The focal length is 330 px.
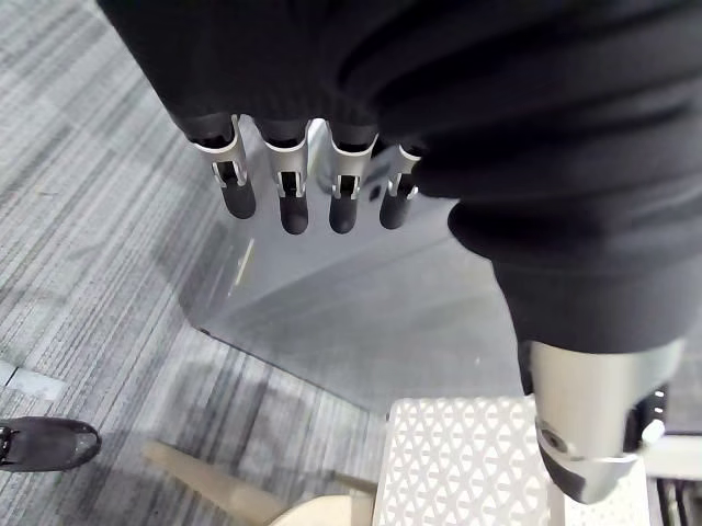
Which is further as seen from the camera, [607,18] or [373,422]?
[373,422]

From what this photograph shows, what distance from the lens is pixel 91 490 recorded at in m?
0.475

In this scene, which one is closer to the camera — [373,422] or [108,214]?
[108,214]

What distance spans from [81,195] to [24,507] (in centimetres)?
46.5

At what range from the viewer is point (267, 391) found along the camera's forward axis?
0.691 meters

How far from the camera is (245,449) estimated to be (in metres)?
0.629

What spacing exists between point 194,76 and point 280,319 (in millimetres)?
449

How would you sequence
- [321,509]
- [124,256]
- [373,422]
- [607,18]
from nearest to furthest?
[607,18] < [321,509] < [124,256] < [373,422]

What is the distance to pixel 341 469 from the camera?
0.759 meters

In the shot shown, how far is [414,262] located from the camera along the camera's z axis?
1.072 ft

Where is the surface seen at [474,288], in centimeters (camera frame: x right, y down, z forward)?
(11.9, 1.6, 34.5)

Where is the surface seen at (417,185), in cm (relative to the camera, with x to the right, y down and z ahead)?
(1.2, -1.8, 6.9)

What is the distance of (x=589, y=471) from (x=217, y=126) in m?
0.150

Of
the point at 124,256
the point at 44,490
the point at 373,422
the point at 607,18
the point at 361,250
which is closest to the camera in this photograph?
the point at 607,18

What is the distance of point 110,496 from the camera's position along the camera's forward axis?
486mm

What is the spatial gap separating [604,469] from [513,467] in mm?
118

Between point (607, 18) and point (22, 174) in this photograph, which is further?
point (22, 174)

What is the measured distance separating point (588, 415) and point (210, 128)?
129 mm

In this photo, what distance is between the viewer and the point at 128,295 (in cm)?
57.3

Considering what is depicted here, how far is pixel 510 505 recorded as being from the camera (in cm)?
18.8

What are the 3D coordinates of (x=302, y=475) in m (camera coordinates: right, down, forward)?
(-0.120, 0.419, 0.693)

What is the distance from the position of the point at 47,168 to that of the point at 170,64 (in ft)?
2.247

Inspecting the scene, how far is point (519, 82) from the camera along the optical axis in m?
0.047
